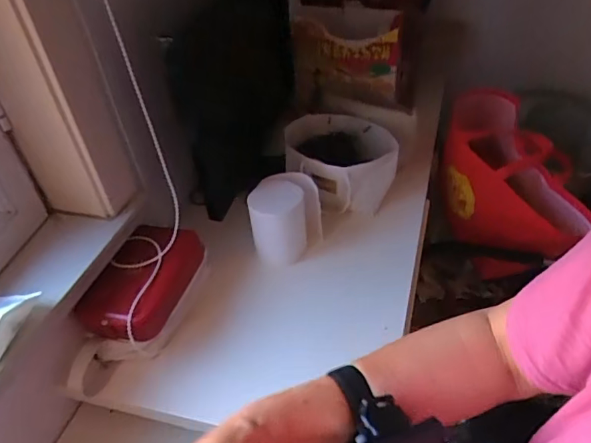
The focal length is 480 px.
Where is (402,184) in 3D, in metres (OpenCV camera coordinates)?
(0.222, -0.077, 0.987)

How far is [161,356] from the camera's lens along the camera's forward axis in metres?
0.733

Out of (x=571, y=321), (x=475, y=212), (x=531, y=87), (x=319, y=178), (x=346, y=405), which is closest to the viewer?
(x=571, y=321)

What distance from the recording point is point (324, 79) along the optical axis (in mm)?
1068

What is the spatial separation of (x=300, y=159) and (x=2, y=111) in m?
0.452

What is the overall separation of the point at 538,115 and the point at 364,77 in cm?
55.5

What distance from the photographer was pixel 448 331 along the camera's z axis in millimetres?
382

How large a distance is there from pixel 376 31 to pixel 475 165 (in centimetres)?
40.8

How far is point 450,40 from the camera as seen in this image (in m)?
1.327

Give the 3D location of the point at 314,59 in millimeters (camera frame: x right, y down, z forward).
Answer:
(43, -346, 1034)

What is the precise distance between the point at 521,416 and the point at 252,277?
50.9 cm

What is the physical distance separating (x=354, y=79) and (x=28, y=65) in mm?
633

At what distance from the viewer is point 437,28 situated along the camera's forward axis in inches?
49.03

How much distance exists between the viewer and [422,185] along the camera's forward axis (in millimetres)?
999

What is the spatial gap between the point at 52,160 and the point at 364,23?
0.700 m

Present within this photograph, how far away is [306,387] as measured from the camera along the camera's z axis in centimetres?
34.4

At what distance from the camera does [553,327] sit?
12.27 inches

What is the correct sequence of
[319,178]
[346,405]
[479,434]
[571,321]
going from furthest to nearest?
1. [319,178]
2. [479,434]
3. [346,405]
4. [571,321]

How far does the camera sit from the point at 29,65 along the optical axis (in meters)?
0.621

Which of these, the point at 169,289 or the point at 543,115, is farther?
the point at 543,115

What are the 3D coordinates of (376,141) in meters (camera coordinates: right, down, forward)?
(0.165, -0.161, 0.968)

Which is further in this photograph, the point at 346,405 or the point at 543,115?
the point at 543,115

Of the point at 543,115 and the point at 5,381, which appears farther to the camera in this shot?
the point at 543,115
